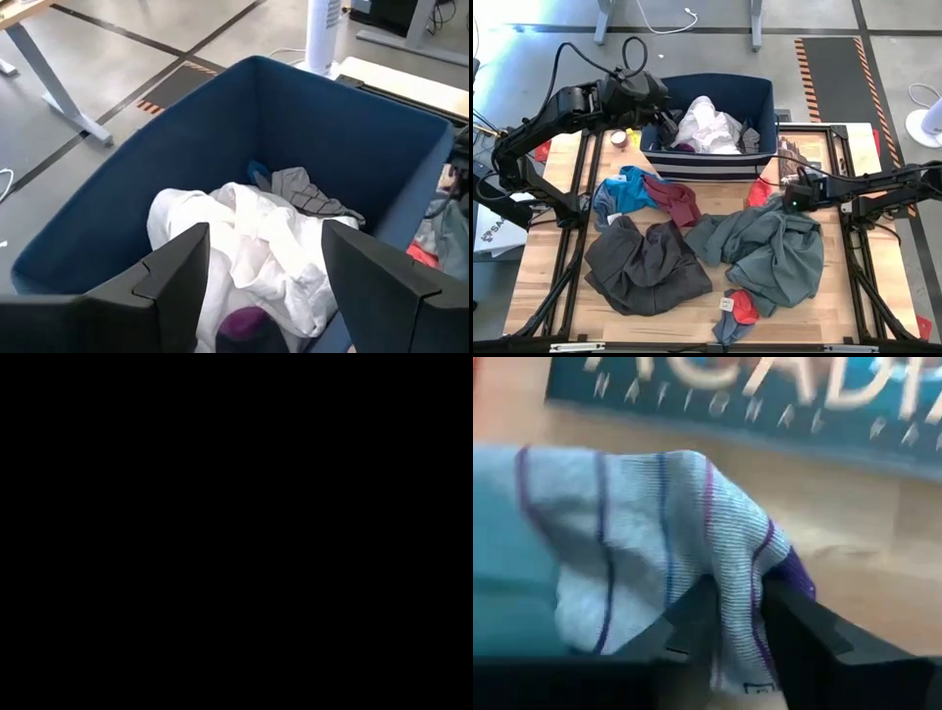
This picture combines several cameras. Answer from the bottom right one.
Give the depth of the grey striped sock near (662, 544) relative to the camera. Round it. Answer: roughly 10 cm
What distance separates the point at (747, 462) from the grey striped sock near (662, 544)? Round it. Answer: roughly 4 cm
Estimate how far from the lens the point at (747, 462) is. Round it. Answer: roughly 10 cm
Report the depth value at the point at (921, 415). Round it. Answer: roughly 9 cm
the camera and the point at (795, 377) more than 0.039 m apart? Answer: yep
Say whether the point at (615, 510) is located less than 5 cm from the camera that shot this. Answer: nope
